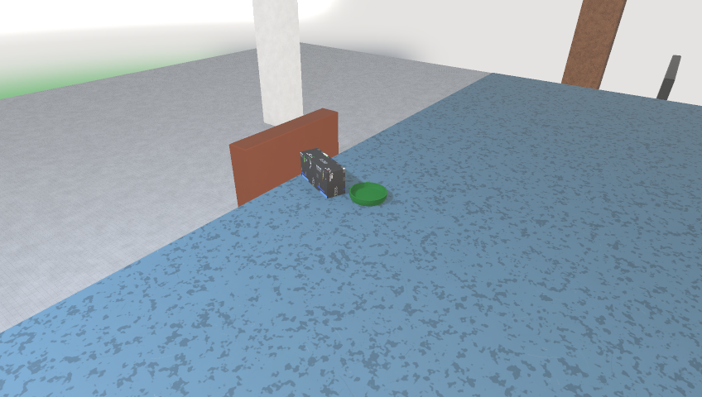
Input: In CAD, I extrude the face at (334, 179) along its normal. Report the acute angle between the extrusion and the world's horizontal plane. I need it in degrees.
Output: roughly 0 deg
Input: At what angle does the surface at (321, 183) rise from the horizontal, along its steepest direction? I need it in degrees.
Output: roughly 90 deg
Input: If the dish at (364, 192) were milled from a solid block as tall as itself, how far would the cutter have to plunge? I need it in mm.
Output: roughly 10 mm
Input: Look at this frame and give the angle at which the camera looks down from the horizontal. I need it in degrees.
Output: roughly 30 deg
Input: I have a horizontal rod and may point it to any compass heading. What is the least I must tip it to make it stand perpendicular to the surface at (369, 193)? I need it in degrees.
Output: roughly 90 deg
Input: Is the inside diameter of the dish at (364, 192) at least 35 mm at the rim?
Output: yes
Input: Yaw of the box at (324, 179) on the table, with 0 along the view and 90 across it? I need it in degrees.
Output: roughly 32 deg
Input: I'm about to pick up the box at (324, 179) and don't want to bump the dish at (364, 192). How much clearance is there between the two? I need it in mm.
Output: roughly 9 mm
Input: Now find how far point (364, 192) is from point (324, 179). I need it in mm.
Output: roughly 78 mm
